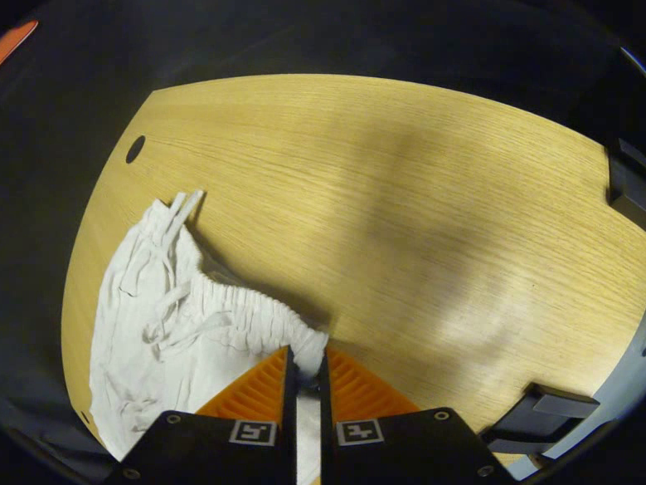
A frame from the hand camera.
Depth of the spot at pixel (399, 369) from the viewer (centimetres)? ~13.1 centimetres
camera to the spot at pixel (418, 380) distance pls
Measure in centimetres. ~12.5 centimetres
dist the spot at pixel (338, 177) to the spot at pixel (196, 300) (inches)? ~5.6 inches
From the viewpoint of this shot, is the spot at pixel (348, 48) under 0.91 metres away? yes
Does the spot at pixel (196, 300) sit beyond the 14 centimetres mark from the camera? yes
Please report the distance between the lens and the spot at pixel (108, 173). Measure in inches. ~13.8 inches
